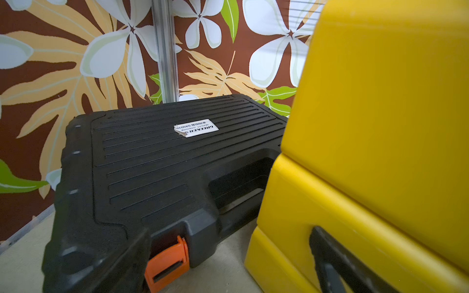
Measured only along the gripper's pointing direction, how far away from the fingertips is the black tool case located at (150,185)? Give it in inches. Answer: 2.7 inches
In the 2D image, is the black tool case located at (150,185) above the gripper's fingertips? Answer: yes
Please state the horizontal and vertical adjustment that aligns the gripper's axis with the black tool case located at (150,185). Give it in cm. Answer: 8.4 centimetres to the left and 2.2 centimetres down
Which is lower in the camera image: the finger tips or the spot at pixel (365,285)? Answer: the spot at pixel (365,285)
